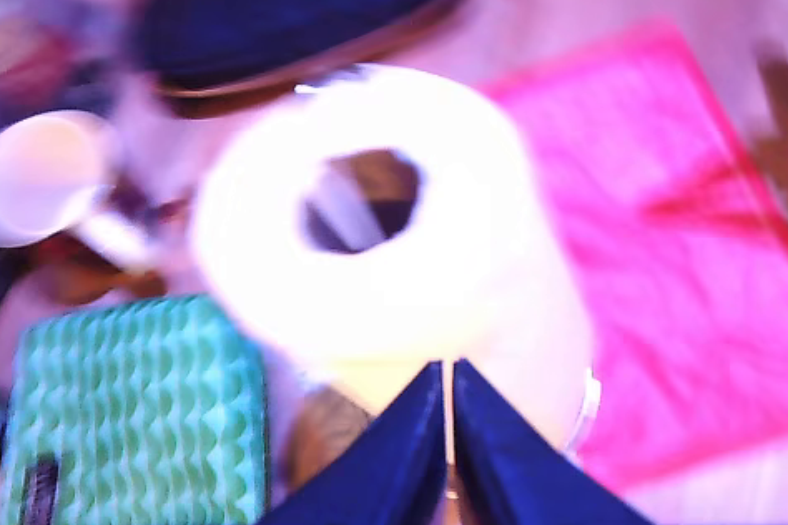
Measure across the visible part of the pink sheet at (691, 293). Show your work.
Actual size ~ 25.6 cm
Opposite edges: (618, 40), (736, 449)
Apparent size = sqrt((736 - 618)**2 + (449 - 40)**2) = 426 px
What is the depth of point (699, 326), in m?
0.410
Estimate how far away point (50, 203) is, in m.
0.421
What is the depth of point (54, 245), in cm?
42.1
